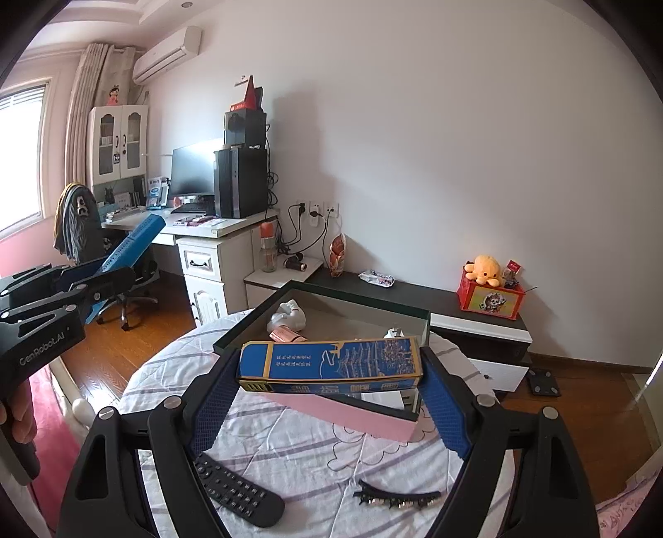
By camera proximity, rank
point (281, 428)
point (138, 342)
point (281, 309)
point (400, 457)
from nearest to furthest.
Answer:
point (400, 457) < point (281, 428) < point (281, 309) < point (138, 342)

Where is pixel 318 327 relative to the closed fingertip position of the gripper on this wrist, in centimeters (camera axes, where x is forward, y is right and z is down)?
(33.4, -1.6, 4.3)

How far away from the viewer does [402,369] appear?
0.094 meters

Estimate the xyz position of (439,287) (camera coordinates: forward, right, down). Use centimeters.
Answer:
(134.0, 63.5, 2.4)

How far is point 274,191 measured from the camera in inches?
57.22

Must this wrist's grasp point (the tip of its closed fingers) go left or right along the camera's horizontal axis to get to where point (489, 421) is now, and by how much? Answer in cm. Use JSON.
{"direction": "right", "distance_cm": 4.8}

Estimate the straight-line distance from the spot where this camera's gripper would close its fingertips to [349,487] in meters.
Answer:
0.195

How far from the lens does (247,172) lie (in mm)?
1171

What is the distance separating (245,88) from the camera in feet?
3.248

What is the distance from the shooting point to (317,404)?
28.0cm

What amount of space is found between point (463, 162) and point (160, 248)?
249.1 centimetres

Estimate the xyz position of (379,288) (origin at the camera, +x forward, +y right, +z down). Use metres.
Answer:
(1.307, 0.275, 0.027)

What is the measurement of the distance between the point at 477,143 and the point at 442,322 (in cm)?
91.6

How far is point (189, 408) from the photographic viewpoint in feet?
0.220

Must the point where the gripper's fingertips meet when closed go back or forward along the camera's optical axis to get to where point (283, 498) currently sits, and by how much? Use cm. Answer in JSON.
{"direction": "forward", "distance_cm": 6.0}

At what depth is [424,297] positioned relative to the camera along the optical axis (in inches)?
48.73

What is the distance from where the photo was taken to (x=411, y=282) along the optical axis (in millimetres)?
1389

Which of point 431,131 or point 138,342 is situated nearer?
point 431,131

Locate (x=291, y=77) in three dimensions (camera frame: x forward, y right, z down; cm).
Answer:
(113.0, -20.9, -121.5)

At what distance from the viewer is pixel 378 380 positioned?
94 mm

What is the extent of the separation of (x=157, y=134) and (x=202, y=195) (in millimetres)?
1008

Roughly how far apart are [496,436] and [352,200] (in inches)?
53.89

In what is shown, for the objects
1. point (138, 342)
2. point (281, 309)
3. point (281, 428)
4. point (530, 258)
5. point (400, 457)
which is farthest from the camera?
point (138, 342)

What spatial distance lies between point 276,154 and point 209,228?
0.634 meters

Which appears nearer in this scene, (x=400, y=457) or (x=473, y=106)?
(x=400, y=457)

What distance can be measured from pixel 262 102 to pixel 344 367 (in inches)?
65.62

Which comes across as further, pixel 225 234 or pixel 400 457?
pixel 225 234
